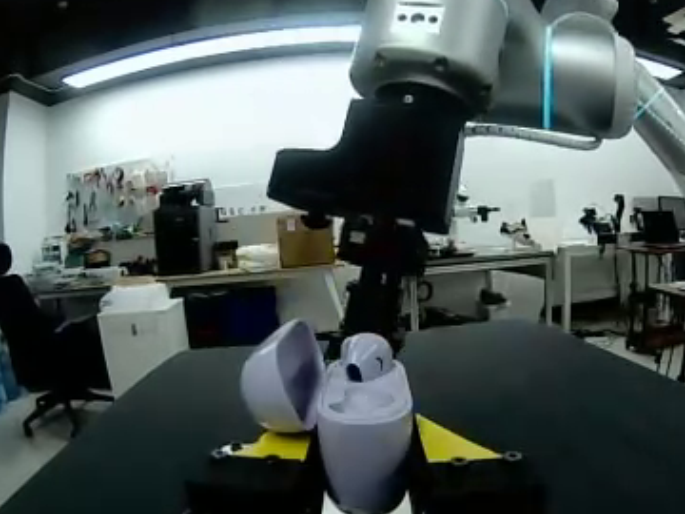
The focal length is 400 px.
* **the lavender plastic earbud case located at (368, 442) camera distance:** 0.3 feet.
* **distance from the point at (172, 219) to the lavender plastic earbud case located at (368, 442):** 9.3 feet.
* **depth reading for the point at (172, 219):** 8.7 feet.
